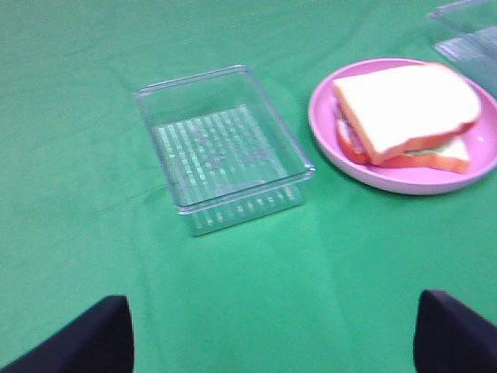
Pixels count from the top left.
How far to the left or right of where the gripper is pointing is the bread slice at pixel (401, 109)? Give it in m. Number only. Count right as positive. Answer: +0.141
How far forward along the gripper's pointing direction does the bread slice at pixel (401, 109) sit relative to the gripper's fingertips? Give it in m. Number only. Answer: 0.386
